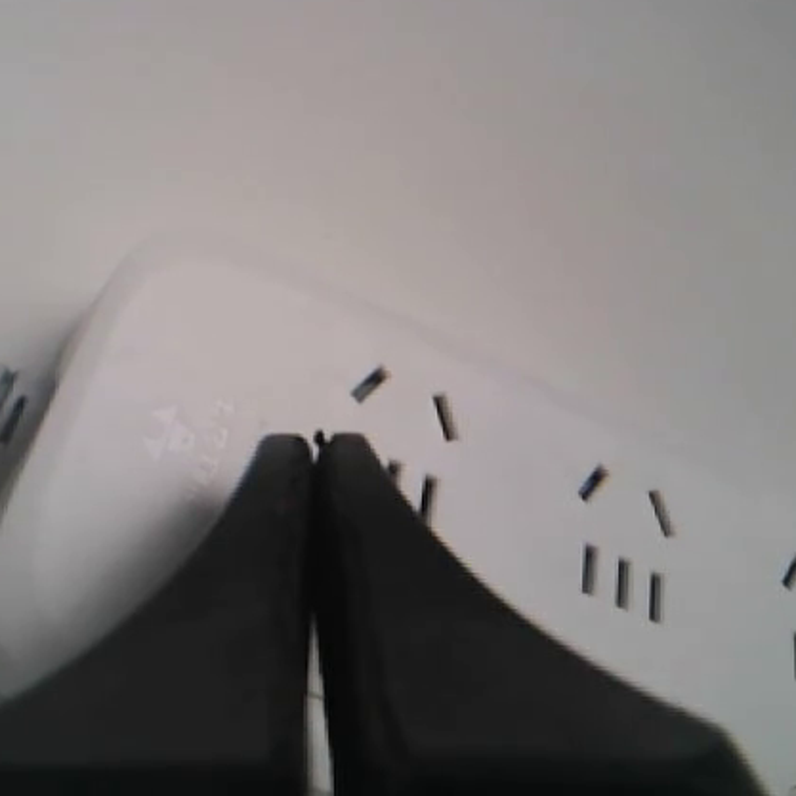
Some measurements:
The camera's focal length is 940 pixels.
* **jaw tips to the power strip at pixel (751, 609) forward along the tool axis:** 4 cm
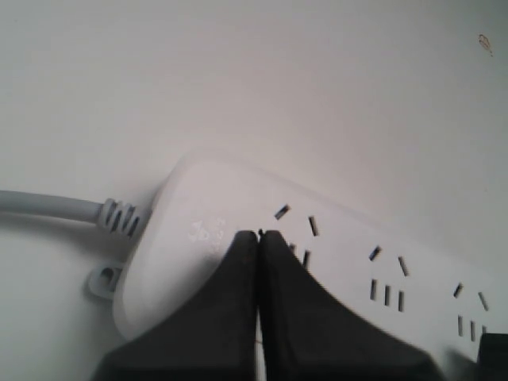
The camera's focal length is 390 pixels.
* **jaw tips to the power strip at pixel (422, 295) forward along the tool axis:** 3 cm
